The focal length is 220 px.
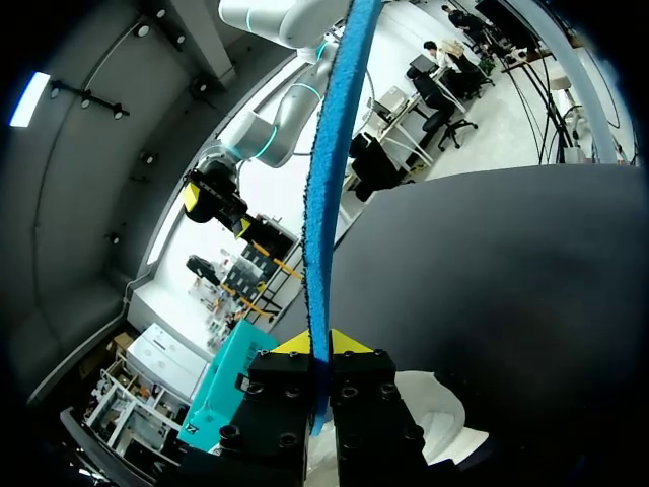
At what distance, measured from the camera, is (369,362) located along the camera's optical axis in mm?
78

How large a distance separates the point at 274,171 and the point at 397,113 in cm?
206.8

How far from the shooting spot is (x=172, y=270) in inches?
119.84

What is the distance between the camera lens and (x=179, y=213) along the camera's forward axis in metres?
2.91

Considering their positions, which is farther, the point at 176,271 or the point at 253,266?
the point at 176,271

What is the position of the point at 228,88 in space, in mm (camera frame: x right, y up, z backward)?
(-1393, 2374, -2290)

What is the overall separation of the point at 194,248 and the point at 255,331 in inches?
119.06

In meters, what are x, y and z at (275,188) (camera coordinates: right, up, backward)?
(-0.689, 0.883, -2.982)

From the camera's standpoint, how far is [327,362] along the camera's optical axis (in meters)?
0.08

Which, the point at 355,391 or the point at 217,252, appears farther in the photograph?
the point at 217,252

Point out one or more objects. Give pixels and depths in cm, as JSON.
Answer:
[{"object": "insole", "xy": [329, 203], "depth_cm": 5.9}]

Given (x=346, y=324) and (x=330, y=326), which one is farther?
(x=330, y=326)

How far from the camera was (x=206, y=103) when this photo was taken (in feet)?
7.48

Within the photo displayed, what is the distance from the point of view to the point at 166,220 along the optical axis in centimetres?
249.5

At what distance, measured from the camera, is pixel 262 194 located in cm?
298.5

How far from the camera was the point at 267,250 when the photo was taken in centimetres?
242.8

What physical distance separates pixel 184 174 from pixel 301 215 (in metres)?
1.88

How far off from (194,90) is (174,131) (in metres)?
0.68
